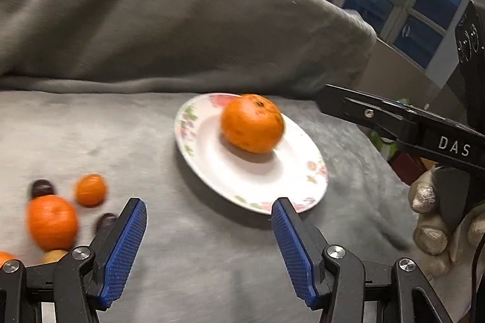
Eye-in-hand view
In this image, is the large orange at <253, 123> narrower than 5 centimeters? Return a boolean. false
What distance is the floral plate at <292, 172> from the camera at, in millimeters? The depth is 286 millimeters.
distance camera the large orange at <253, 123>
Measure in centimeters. 25.7 centimeters, roughly.
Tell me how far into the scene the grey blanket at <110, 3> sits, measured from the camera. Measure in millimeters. 242 millimeters, roughly.
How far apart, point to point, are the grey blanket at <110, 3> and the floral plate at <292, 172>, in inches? The distance is about 11.3 inches.
